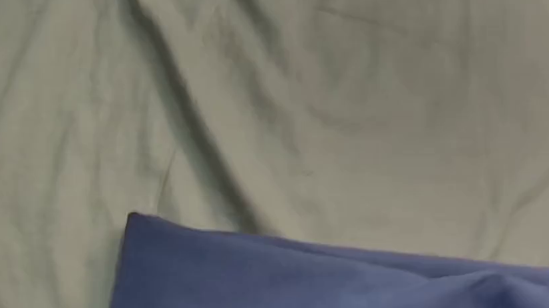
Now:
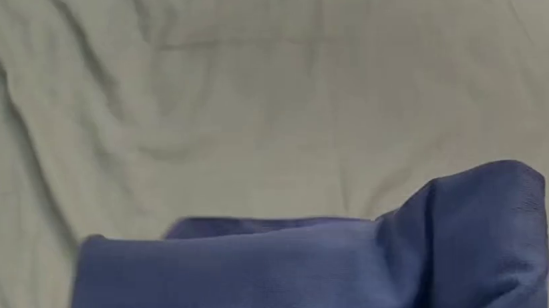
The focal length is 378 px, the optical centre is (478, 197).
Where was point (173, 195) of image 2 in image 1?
[347, 167]
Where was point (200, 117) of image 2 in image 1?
[368, 94]
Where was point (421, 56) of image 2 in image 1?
[545, 91]
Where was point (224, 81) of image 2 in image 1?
[389, 65]
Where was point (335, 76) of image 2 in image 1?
[483, 92]
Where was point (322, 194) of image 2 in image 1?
[474, 196]
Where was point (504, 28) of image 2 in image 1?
out of view
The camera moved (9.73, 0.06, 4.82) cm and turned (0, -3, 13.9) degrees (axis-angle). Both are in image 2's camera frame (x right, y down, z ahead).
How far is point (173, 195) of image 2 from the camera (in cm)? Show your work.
Same point in image 1: (347, 167)
Lens distortion: too large to triangulate
Estimated depth ≈ 16.3 cm
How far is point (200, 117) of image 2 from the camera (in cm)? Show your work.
Same point in image 1: (368, 94)
Lens distortion: too large to triangulate
Estimated depth ≈ 18.7 cm
